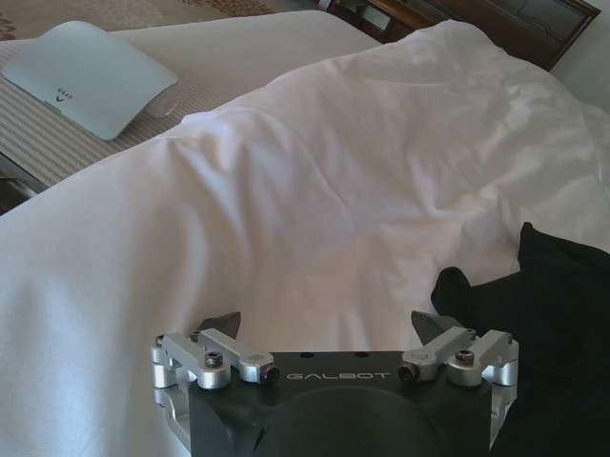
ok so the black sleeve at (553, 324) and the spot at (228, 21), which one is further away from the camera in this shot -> Farther: the spot at (228, 21)
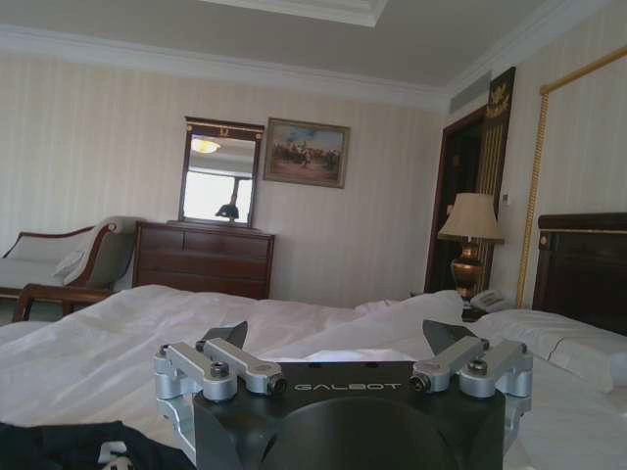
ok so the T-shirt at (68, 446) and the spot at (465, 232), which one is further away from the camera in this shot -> Farther: the spot at (465, 232)
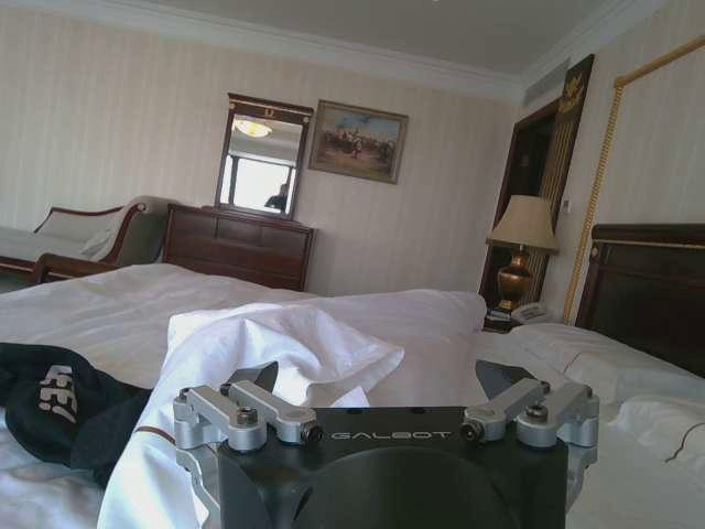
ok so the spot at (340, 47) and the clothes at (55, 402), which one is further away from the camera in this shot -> Farther: the spot at (340, 47)
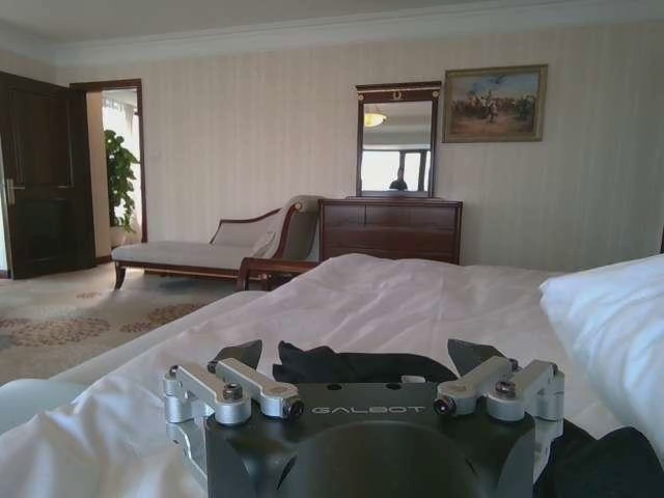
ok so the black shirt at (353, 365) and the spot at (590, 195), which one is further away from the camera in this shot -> Farther: the spot at (590, 195)
